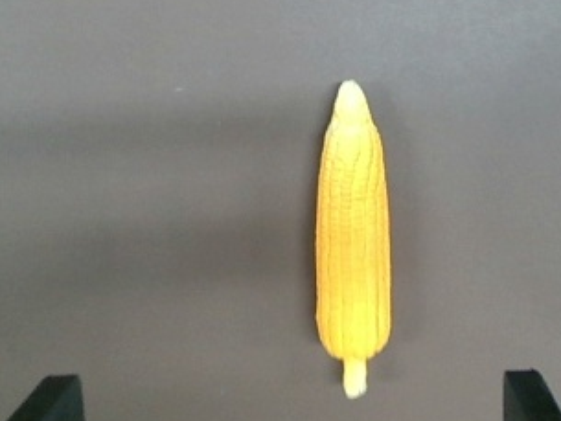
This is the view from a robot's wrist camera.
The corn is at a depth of 449mm.
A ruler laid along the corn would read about 211mm.
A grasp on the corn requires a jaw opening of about 46mm.
